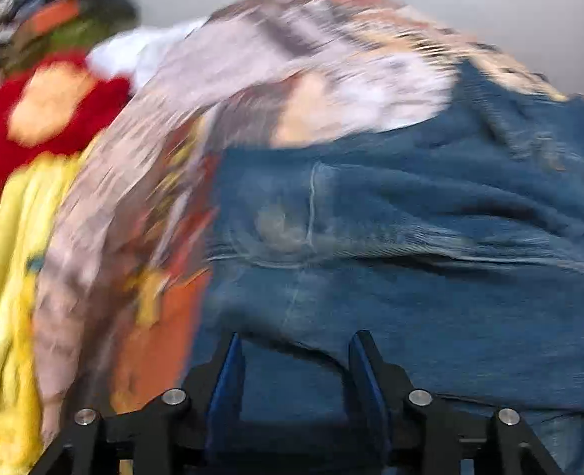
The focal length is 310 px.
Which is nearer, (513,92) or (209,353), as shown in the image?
(209,353)

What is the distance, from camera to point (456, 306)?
129mm

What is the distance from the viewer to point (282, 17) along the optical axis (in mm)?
428

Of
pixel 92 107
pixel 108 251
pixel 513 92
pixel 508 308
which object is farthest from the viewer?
pixel 92 107

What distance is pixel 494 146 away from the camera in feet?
0.62

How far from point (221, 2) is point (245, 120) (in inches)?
51.57

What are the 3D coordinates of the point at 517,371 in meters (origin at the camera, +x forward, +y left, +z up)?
(0.102, -0.103, -0.059)

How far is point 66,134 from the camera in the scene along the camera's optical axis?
303mm

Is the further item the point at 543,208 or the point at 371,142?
the point at 371,142

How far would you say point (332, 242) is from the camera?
0.16m

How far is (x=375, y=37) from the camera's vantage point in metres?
0.40

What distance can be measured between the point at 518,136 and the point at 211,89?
31.8 centimetres

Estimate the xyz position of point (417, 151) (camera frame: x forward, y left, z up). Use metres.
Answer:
(0.202, -0.090, 0.063)

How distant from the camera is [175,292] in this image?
191 millimetres

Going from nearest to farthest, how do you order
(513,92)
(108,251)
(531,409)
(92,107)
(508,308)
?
1. (531,409)
2. (508,308)
3. (108,251)
4. (513,92)
5. (92,107)

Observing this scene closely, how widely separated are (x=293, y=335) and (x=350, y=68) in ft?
0.94

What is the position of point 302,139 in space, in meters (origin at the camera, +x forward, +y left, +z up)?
(0.250, -0.009, 0.082)

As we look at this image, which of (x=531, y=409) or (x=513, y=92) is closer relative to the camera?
(x=531, y=409)

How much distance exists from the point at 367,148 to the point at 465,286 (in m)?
0.13

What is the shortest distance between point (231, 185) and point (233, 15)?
0.44 metres

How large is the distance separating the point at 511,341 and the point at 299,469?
11.2 centimetres

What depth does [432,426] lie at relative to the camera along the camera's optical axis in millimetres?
60

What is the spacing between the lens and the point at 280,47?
385 millimetres
